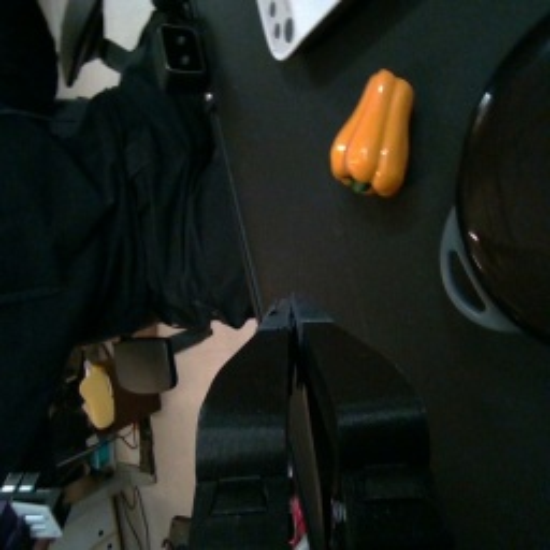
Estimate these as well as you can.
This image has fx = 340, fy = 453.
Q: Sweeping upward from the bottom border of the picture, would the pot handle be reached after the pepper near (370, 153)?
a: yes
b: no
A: b
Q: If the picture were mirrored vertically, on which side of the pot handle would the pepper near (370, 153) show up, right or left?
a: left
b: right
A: a
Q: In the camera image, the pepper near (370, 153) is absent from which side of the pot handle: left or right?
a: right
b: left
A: a
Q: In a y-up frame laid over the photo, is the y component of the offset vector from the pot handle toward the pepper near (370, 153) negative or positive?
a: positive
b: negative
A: a
